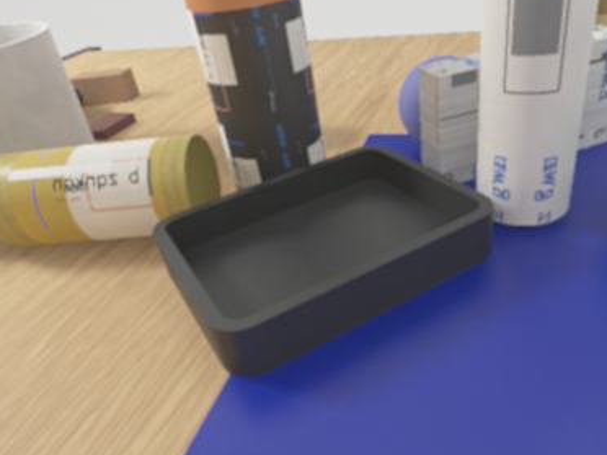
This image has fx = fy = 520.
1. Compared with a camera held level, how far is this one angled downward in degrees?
approximately 30°
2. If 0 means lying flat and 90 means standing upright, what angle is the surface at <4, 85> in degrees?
approximately 89°
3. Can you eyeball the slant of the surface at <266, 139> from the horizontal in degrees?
approximately 90°
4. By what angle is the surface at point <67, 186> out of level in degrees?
approximately 55°
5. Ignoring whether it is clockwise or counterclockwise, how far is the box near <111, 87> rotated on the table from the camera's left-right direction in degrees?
approximately 9°
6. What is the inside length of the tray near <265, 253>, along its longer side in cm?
approximately 14.6 cm
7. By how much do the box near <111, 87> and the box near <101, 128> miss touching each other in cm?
approximately 6.8 cm
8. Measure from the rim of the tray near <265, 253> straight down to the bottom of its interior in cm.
approximately 2.1 cm
